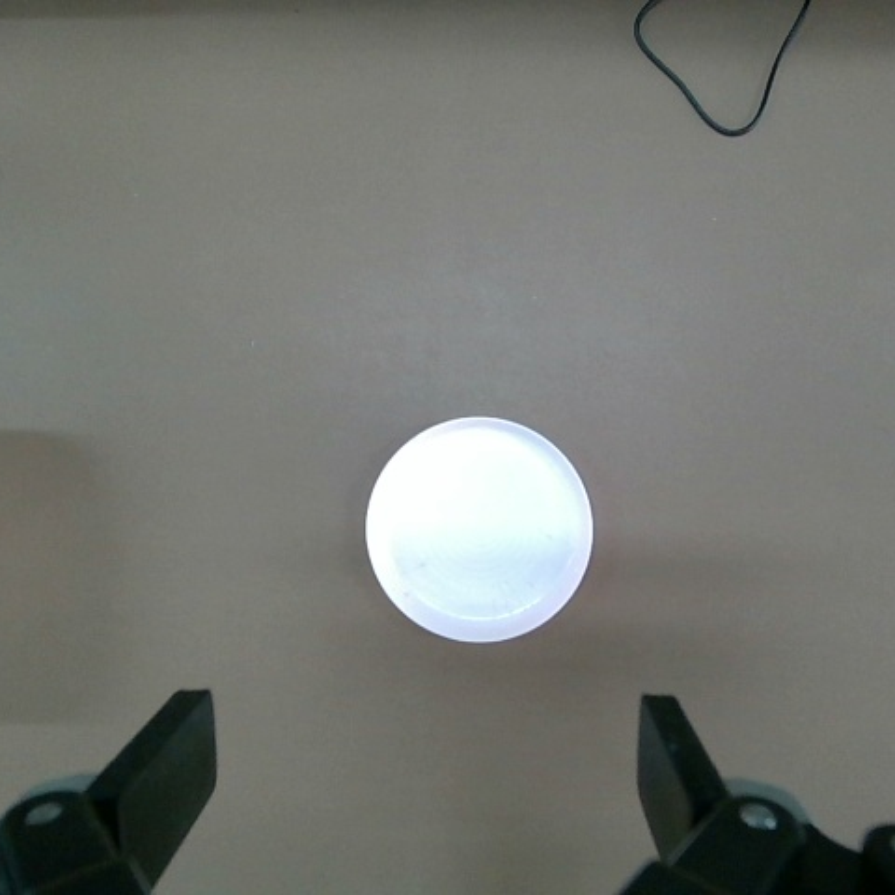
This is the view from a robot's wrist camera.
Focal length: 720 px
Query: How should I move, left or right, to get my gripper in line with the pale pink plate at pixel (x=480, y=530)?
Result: Right
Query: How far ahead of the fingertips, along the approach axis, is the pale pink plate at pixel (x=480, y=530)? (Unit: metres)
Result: 0.433 metres
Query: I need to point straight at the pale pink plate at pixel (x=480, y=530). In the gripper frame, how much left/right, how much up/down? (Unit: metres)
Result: 0.013 metres to the right, then 0.057 metres down
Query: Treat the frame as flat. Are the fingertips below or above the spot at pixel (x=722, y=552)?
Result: Below
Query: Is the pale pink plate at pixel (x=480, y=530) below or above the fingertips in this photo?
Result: Above
